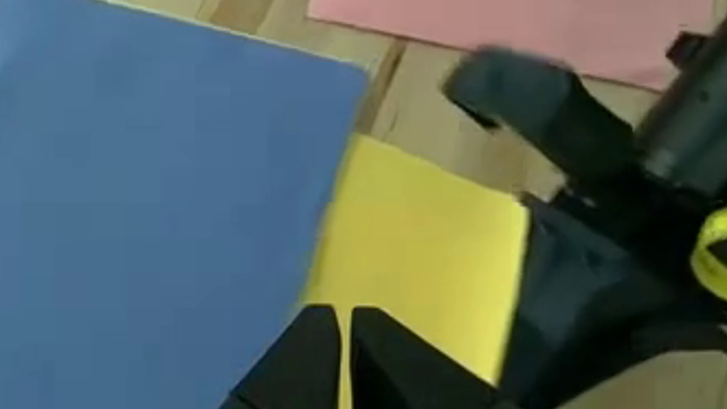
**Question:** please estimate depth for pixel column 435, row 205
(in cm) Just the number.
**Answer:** 39.7

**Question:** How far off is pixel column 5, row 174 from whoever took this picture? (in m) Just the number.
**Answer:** 0.366

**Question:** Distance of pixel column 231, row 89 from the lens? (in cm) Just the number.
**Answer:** 40.8

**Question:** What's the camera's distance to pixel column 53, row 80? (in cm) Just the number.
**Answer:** 39.4

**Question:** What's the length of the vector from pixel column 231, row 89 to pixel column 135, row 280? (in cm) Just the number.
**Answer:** 12.6

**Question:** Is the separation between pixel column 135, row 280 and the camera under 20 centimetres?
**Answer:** No

